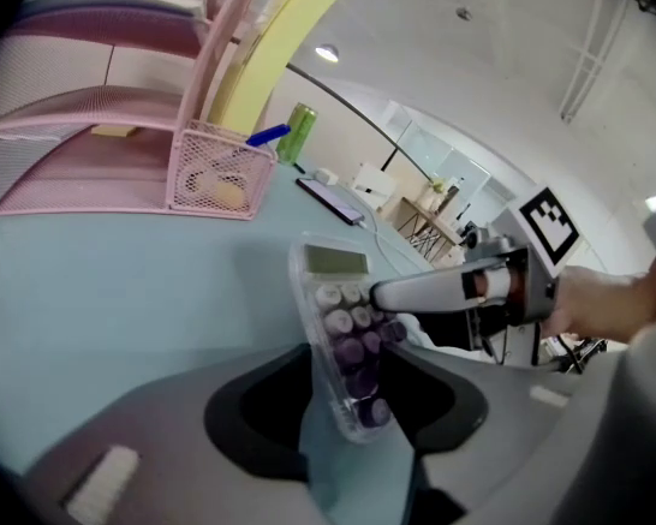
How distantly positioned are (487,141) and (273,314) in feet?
12.44

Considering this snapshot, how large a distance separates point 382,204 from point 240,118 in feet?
3.23

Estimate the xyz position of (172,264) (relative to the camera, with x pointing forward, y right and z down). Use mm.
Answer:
(116, -120, 3)

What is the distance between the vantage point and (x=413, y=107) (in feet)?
8.53

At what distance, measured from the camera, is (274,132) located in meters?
0.16

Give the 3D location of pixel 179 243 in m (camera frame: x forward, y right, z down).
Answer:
(0.131, -0.127, -0.015)

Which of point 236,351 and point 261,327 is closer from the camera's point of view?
point 236,351

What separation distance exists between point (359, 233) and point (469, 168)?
482.7 centimetres

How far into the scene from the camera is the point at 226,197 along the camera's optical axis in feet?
0.56

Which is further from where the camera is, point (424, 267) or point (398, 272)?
point (424, 267)

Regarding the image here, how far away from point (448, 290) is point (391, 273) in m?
0.18

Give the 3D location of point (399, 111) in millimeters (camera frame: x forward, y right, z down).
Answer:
(3204, 1608, -3511)

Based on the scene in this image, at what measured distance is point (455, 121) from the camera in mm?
2193

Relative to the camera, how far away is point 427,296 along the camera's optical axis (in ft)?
0.37

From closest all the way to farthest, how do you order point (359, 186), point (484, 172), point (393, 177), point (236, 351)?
point (236, 351) → point (359, 186) → point (393, 177) → point (484, 172)

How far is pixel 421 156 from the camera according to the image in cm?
368.2

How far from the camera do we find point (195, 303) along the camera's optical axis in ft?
0.36

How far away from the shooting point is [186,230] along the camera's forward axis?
0.14m

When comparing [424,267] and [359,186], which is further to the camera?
[359,186]

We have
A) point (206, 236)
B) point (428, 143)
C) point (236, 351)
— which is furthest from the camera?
point (428, 143)

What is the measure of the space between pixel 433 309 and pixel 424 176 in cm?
171.4

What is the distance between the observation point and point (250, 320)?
123 millimetres

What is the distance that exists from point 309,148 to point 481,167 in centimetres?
469.9
